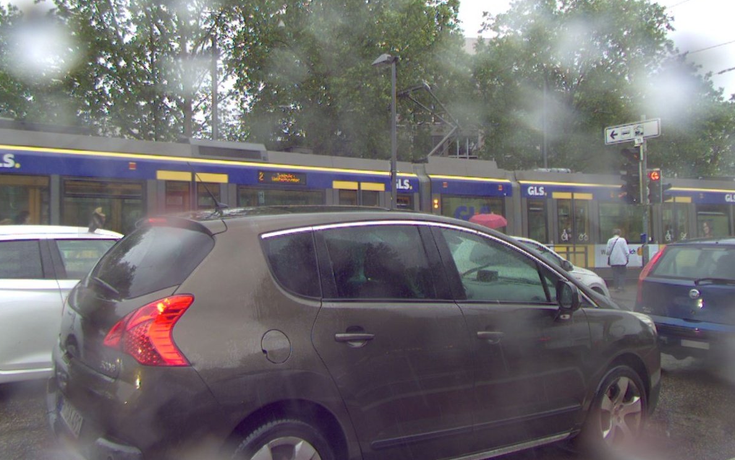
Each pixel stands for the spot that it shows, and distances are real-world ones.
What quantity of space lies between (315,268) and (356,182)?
11.8 meters

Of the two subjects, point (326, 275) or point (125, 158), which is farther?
point (125, 158)

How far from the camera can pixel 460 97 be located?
49.6 metres

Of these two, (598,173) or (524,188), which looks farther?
(598,173)

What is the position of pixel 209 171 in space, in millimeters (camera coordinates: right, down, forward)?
(-3273, -1155, 12275)

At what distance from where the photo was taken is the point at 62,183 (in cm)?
1044

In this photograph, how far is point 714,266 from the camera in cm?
665

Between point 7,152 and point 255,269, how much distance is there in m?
9.22

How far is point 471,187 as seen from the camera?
1697cm

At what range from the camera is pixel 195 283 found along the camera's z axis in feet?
8.73

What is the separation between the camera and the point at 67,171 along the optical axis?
10.5m

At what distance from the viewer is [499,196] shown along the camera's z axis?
17.6m

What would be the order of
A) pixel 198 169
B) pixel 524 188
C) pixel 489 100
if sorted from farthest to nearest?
1. pixel 489 100
2. pixel 524 188
3. pixel 198 169

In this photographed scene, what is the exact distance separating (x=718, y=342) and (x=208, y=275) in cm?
575

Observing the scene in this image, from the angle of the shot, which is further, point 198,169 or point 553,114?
point 553,114

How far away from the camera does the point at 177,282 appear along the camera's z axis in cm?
258

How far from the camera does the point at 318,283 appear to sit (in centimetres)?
286

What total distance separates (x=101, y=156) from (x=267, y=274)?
371 inches

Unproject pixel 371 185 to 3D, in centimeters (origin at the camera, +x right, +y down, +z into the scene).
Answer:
(6, -104, 1489)

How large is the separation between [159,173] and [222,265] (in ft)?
31.6

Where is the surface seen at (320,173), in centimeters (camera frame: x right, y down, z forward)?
(-112, -125, 1401)

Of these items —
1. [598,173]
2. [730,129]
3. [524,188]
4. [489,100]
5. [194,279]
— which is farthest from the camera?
[730,129]

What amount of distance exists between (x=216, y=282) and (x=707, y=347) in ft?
18.5
